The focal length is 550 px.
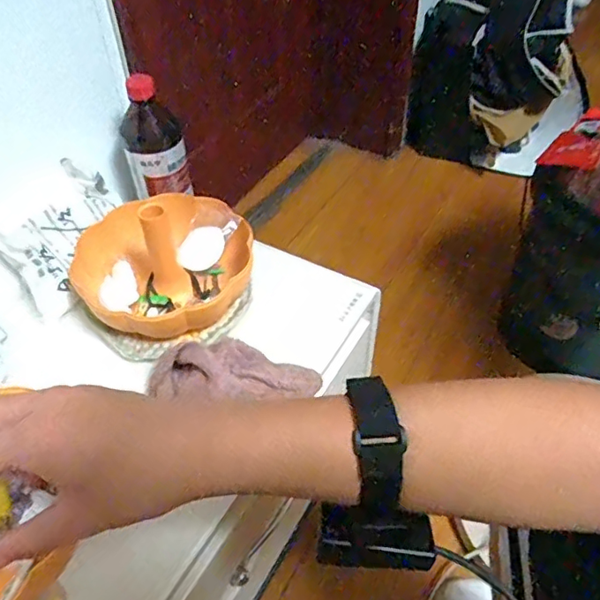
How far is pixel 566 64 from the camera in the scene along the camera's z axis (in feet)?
4.37

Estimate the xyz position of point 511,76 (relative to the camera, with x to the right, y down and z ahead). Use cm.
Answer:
(48.4, -51.2, 125.4)

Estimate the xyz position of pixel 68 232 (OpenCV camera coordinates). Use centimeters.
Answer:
(-24.3, -7.1, 57.5)

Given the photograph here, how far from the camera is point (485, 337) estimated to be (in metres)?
1.01

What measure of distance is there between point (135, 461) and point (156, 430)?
0.02 m

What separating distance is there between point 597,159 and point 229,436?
0.65 meters

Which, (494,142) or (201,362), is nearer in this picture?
(201,362)

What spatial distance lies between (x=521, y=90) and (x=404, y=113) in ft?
0.94

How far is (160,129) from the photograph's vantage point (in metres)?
0.59

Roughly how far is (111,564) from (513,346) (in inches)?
30.78

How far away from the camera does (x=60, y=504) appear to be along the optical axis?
0.30 meters

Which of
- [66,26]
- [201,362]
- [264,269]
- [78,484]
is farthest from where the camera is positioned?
[264,269]

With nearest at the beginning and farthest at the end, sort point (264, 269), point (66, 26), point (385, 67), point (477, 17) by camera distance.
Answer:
point (66, 26)
point (264, 269)
point (477, 17)
point (385, 67)

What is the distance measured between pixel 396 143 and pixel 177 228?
1.00m

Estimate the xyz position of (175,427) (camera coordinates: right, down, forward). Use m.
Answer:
(-0.068, 0.069, 0.298)

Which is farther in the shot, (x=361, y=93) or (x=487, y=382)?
(x=361, y=93)

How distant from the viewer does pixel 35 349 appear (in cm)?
56.4

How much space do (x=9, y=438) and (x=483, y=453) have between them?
0.26m

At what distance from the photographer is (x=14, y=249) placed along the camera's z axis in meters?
0.55

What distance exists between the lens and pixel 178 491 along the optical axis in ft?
0.99

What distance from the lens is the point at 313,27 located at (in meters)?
1.32

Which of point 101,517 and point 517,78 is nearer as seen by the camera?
point 101,517

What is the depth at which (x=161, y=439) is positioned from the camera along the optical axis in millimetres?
297
